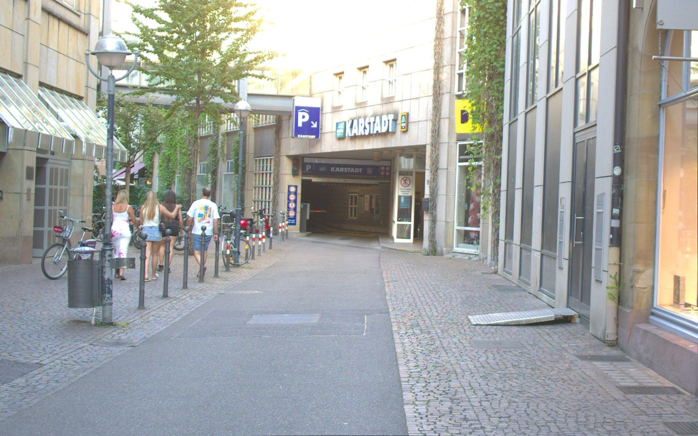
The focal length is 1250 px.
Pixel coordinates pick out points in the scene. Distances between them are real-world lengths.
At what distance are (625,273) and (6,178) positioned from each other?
1621 cm

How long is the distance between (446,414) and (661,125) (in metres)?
4.96

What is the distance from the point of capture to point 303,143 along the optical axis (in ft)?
162

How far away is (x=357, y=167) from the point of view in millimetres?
50344

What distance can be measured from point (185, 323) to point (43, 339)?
277 centimetres

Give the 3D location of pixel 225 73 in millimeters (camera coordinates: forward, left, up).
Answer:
(34959, 3392, 3894)

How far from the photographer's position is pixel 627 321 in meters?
13.0

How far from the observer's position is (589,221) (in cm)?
1527

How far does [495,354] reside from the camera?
1237 cm

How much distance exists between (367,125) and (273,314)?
25.9m

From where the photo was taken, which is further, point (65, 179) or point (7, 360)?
point (65, 179)

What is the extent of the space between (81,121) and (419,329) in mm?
13943

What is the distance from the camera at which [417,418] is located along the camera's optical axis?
872 cm

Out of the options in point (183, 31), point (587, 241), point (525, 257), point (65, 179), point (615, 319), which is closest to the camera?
point (615, 319)

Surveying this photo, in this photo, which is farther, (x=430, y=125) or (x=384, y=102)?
(x=384, y=102)

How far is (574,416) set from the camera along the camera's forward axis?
8.81 metres

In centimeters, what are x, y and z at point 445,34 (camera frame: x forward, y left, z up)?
(3662, -290, 523)

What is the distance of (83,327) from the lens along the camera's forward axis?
14.8 m

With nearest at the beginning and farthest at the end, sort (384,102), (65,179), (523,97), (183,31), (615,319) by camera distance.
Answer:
(615,319) → (523,97) → (65,179) → (183,31) → (384,102)

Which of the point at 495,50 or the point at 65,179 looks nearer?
the point at 495,50

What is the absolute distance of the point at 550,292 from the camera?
19.0m

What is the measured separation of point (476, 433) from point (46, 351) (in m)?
5.70

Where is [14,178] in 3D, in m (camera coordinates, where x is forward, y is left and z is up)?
(25.72, 6.85, 0.73)
